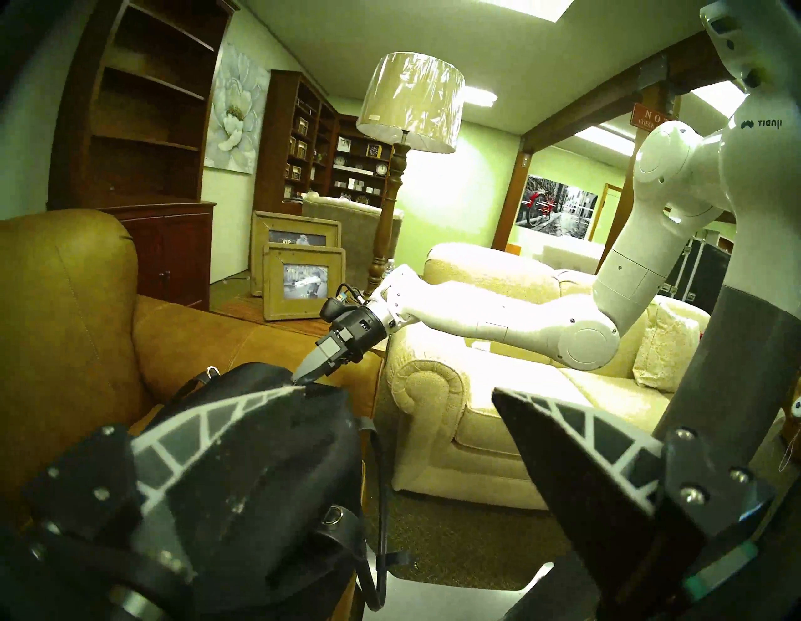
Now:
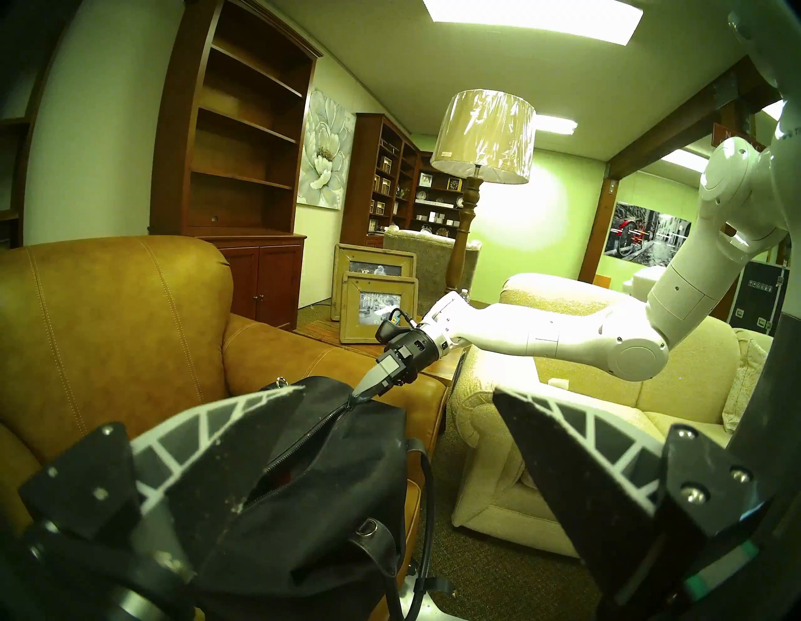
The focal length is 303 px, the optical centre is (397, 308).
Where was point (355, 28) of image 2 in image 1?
out of view
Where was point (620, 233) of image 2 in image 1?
[529, 205]
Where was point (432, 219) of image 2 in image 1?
[351, 186]
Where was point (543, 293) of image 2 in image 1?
[465, 262]
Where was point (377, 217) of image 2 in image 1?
[293, 182]
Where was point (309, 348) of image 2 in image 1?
[231, 329]
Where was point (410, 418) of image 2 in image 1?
[351, 395]
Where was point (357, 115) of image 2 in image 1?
[272, 72]
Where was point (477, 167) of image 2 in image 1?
[405, 133]
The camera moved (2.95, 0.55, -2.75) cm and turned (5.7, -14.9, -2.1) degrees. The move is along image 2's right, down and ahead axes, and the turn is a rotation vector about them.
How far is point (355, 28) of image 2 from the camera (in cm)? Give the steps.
Match in image 1: out of view, so can't triangulate
Estimated depth ≈ 204.4 cm
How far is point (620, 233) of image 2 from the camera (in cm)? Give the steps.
Match in image 1: (529, 205)
Lens distortion: too large to triangulate
Estimated depth ≈ 415.3 cm
